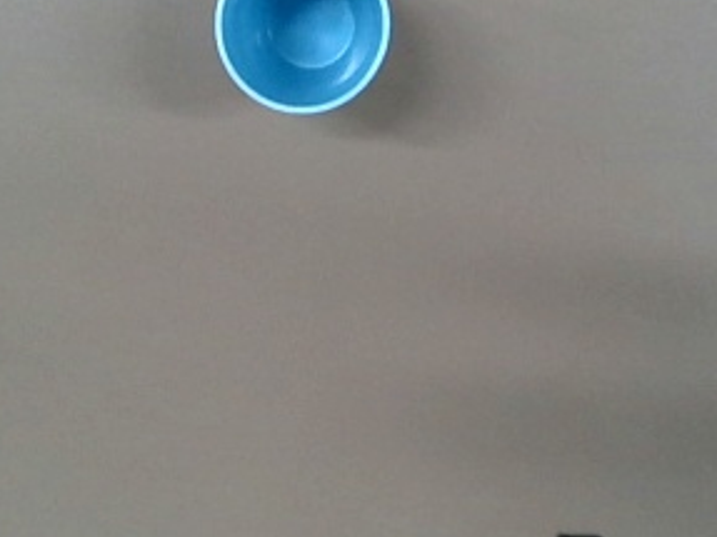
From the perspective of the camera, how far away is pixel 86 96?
1.759ft

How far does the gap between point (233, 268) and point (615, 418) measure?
243 mm

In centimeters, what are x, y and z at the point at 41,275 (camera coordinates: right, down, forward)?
(-18.5, 0.4, 56.1)

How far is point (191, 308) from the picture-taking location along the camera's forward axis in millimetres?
566

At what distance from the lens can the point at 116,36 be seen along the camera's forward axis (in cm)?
52.8

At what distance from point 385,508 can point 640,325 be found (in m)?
0.187

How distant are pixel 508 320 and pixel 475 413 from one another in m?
0.060

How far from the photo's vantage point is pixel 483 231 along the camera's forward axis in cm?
55.6

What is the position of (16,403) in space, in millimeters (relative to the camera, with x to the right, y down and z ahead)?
(-205, 80, 579)

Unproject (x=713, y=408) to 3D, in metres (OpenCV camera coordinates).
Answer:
(0.210, 0.082, 0.581)

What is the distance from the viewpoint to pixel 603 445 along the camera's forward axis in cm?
58.6

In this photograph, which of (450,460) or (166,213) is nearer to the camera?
(166,213)

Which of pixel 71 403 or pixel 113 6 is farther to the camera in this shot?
pixel 71 403

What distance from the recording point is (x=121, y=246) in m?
0.557

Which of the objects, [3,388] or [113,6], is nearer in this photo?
[113,6]

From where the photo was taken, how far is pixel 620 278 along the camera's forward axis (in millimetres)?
562

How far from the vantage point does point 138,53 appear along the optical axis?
0.531 metres

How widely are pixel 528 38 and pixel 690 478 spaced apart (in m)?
0.281

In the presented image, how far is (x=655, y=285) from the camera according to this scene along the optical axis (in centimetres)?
56.3

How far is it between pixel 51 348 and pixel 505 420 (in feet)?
0.893

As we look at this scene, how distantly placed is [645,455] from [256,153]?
0.293 metres
